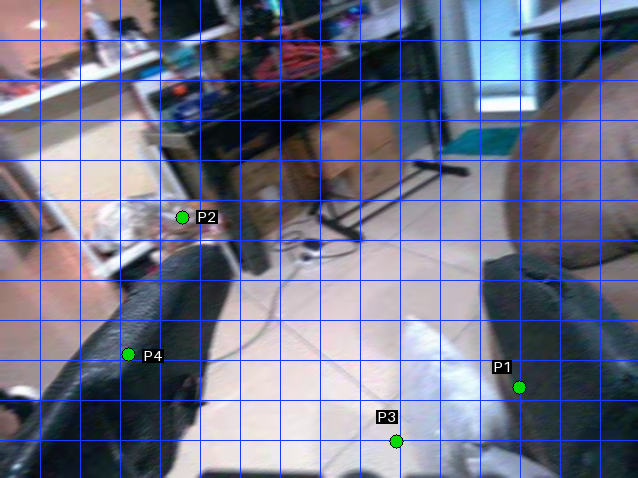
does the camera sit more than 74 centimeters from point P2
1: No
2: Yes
2
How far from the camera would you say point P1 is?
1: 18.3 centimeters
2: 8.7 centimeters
2
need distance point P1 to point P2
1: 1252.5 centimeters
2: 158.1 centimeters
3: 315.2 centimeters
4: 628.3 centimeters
2
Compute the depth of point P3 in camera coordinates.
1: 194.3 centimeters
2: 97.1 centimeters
2
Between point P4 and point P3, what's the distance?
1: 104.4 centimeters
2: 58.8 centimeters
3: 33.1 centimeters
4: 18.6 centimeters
1
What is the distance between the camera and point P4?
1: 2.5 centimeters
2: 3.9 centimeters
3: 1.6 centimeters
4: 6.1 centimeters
4
